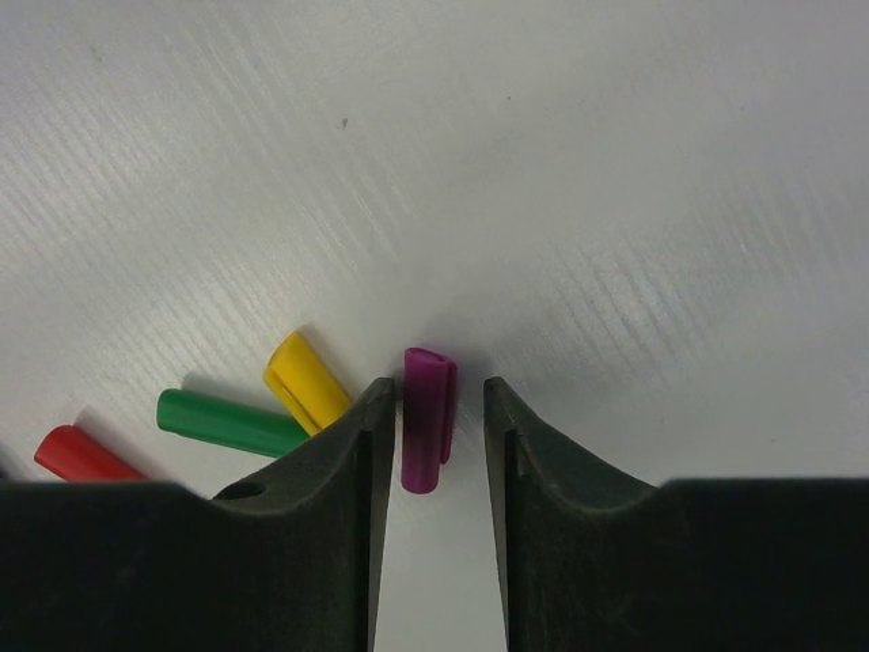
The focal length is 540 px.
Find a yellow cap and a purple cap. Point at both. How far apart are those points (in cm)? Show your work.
Yellow cap: pixel (296, 376), depth ≈ 14.2 cm
Purple cap: pixel (429, 372), depth ≈ 14.2 cm
Gap across the image ≈ 3.6 cm
Depth gap = 14.2 - 14.2 = 0.0 cm
Total distance = √(gap across the image² + depth gap²) = √(3.6² + 0.0²) = 3.6 cm
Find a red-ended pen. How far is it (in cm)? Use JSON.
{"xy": [68, 451], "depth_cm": 14.7}
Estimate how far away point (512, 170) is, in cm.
13.5
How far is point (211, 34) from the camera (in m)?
0.125
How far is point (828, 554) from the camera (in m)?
0.032
